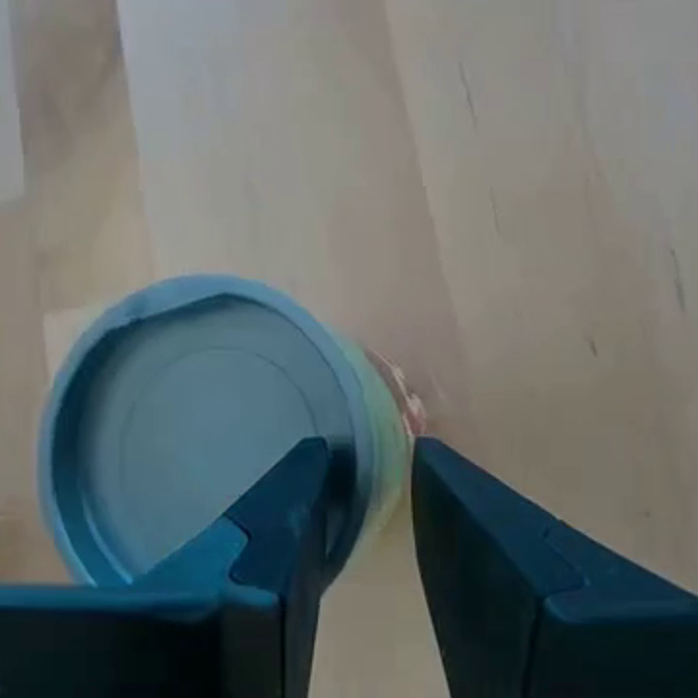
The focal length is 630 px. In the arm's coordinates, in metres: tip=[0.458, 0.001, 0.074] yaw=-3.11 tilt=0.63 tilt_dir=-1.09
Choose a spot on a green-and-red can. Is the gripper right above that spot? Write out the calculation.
Green-and-red can: pixel (198, 419)
Where the gripper would land: (365, 463)
Error right in the image ≈ -0.035 m
Error up in the image ≈ 0.009 m
Image right, in the arm's axes = (cos(yaw), sin(yaw)) = (cos(-3.11), sin(-3.11)) = (-1.000, -0.032)
Image up, in the arm's axes = (-sin(yaw), cos(yaw)) = (0.032, -1.000)
Move = error right · image right + error up · image up = -0.035 · (-1.000, -0.032) + 0.009 · (0.032, -1.000) = (0.035, -0.008) m
Target = tip + move = (0.458, 0.001) + (0.035, -0.008) = (0.493, -0.007) m
Distance to move = √(0.035² + (-0.008)²) = 0.036 m
Lined up (within 0.02 m)? 0.036 ≥ 0.02, so no
